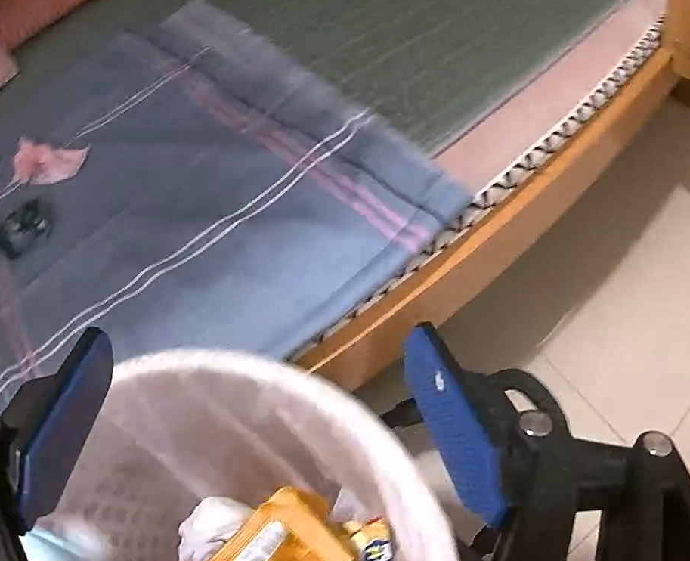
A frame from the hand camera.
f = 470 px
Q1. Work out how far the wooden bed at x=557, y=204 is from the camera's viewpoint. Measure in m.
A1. Around 0.456 m.

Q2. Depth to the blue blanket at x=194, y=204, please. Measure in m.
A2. Around 0.433 m.

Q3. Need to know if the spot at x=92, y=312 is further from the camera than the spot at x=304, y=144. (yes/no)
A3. No.

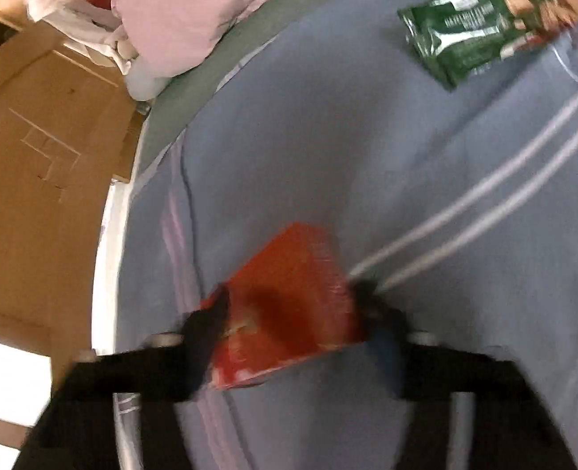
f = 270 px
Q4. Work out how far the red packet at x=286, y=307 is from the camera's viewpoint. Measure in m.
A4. Around 0.102 m.

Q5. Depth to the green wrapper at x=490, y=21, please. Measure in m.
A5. Around 0.069 m.

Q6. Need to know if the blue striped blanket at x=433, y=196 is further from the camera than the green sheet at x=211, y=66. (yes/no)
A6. No.

